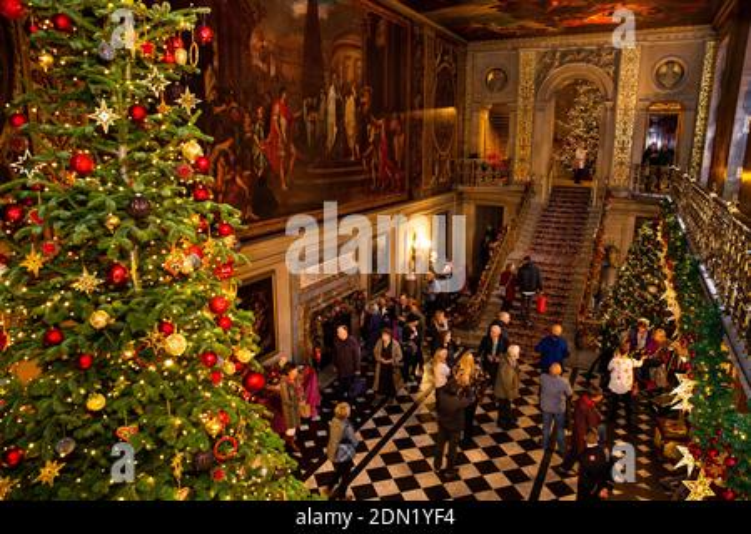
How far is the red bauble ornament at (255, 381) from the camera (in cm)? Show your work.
Opposite edges: (243, 381), (265, 381)
Physical size ≈ 17.9 cm
Size in the image = 265 − 243 = 22 px
Focal length ≈ 510 px
Depth = focal length × physical size ÷ size in the image = 510 × 17.9 ÷ 22 = 415.0 cm
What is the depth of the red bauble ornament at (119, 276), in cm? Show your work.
Opposite edges: (118, 262), (118, 286)
Physical size ≈ 15.4 cm
Size in the image = 286 − 262 = 24 px
Depth = focal length × physical size ÷ size in the image = 510 × 15.4 ÷ 24 = 327.2 cm
